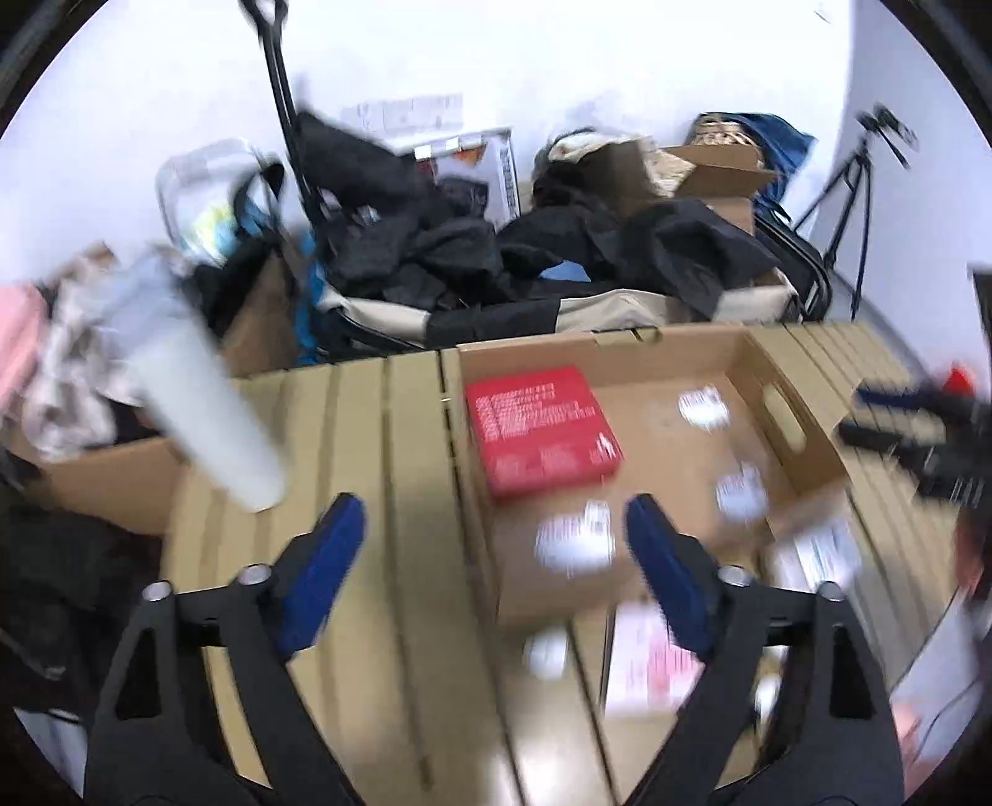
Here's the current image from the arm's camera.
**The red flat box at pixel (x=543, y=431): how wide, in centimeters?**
10.4 centimeters

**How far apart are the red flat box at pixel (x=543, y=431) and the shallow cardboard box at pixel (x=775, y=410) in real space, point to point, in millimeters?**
248 millimeters

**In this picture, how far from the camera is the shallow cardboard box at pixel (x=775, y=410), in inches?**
12.1 inches

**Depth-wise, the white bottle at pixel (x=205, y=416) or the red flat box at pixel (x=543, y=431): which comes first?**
the white bottle

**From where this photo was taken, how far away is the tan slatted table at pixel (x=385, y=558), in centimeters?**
25.8 centimeters

